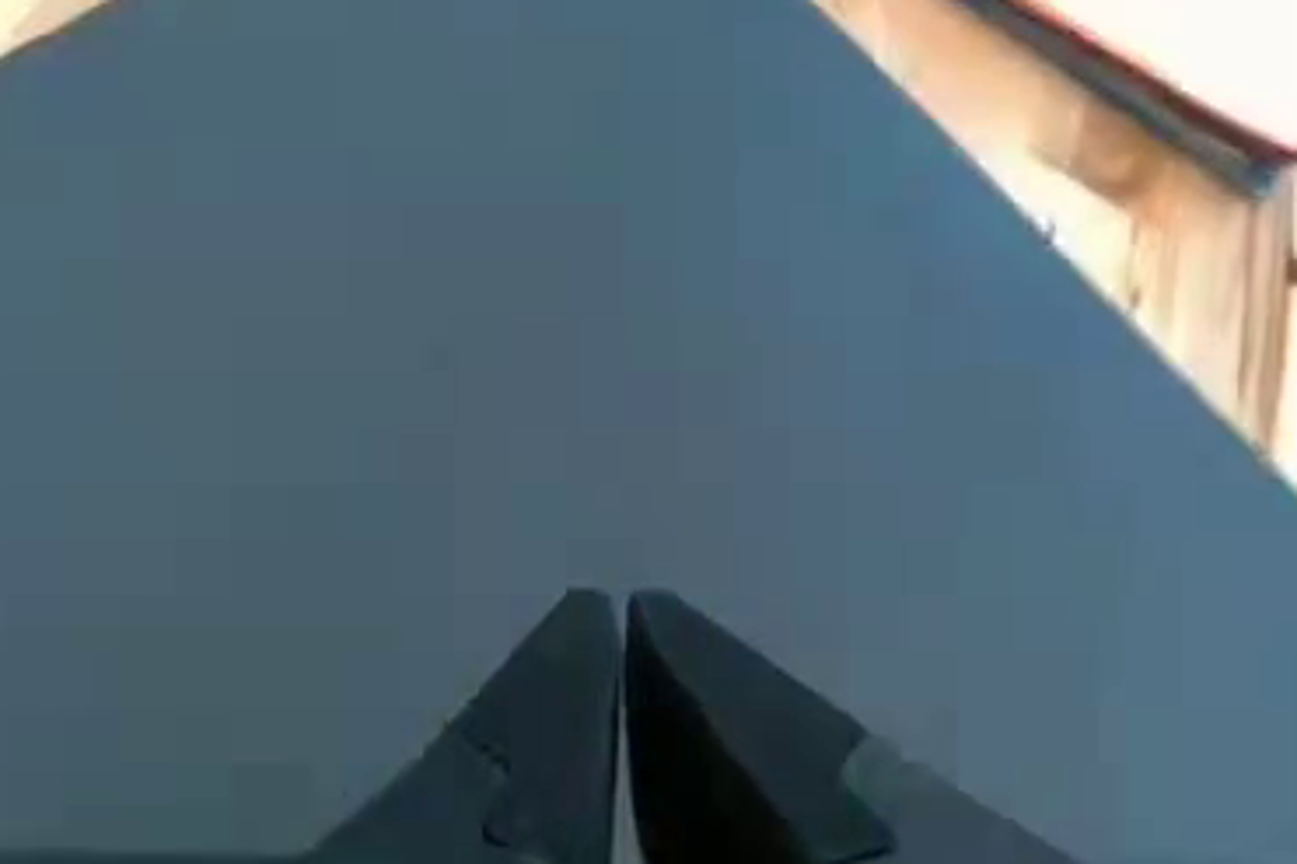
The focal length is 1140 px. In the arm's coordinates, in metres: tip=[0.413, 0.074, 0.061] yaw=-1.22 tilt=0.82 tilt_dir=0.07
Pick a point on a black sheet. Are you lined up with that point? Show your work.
Black sheet: pixel (407, 337)
Where the gripper would land if lowered vertically: (495, 739)
Error right in the picture ≈ -0.015 m
Error up in the picture ≈ 0.057 m
Picture right, in the arm's axes = (cos(yaw), sin(yaw)) = (cos(-1.22), sin(-1.22)) = (0.344, -0.939)
Picture up, in the arm's axes = (-sin(yaw), cos(yaw)) = (0.939, 0.344)
Move = error right × picture right + error up × picture up = -0.015 × (0.344, -0.939) + 0.057 × (0.939, 0.344) = (0.048, 0.034) m
New position = tip + move = (0.413, 0.074) + (0.048, 0.034) = (0.461, 0.108) m
Length of the move = √(0.048² + 0.034²) = 0.059 m
Lined up (within 0.02 m)? 0.059 ≥ 0.02, so no
